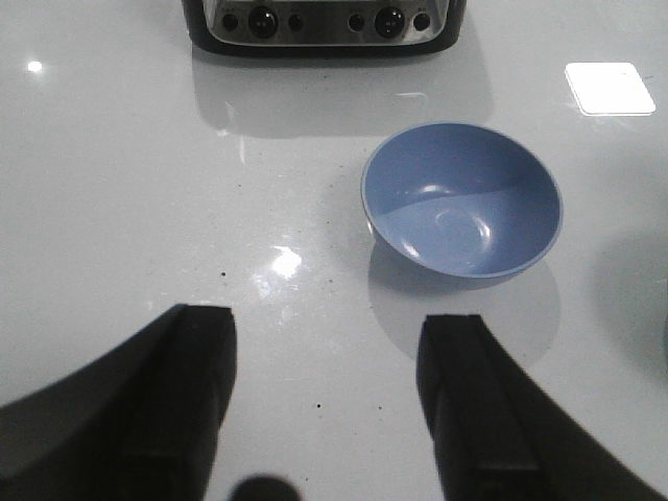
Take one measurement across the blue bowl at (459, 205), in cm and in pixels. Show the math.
Real size ≈ 13.2 cm
Edge pixels: (361, 186), (562, 215)
Size in pixels = √((562 − 361)² + (215 − 186)²) = 203 px
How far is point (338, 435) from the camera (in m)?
0.308
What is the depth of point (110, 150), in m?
0.438
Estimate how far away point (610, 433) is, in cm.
31.2
